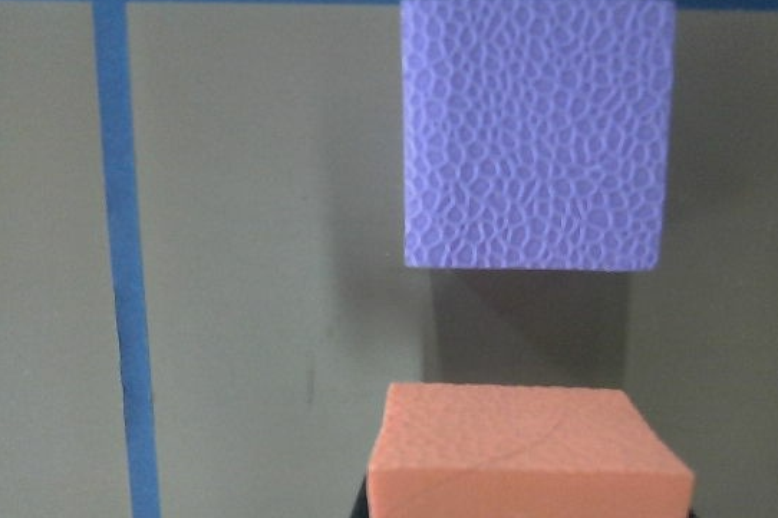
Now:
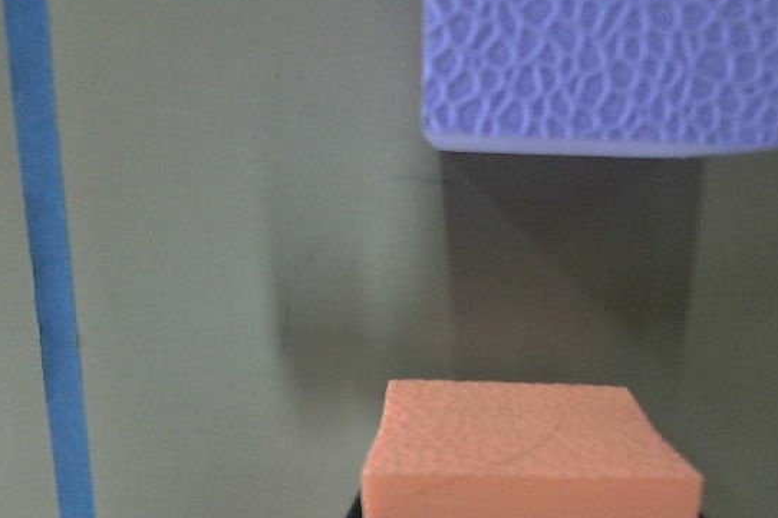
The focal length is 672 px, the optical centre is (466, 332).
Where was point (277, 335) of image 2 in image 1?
[305, 391]
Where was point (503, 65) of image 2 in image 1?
[458, 222]
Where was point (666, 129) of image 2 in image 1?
[569, 261]
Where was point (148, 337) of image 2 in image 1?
[206, 394]
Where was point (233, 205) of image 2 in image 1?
[271, 293]
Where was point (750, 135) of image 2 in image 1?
[627, 263]
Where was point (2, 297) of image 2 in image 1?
[94, 365]
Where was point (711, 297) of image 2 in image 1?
[643, 356]
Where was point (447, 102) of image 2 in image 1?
[421, 246]
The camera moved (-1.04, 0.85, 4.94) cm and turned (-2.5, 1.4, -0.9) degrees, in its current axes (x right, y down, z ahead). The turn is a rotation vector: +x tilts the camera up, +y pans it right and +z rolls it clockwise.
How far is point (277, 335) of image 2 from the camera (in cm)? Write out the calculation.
Same point in image 1: (305, 391)
Lens distortion: small
Without the rotation = (305, 391) rotated by (2.5, -1.4, 0.9) degrees = (287, 359)
Parallax in y = 359 - 335 = 24 px
Pixels from centre = 359 - 332 = 27 px
Depth = (focal length * move down - pixels from centre * move ahead) / parallax = (672 * 0.85 - 27 * 4.94) / 24 = (571.2 - 133.38) / 24 = 437.82 / 24 = 18.2 cm
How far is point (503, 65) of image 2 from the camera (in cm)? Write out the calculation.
Same point in image 1: (458, 222)
Lens distortion: small
Without the rotation = (458, 222) rotated by (2.5, -1.4, 0.9) degrees = (443, 191)
Parallax in y = 191 - 65 = 126 px
Pixels from centre = 191 - 332 = -141 px
Depth = (focal length * move down - pixels from centre * move ahead) / parallax = (672 * 0.85 - (-141) * 4.94) / 126 = (571.2 - (-696.54)) / 126 = 1267.74 / 126 = 10.1 cm
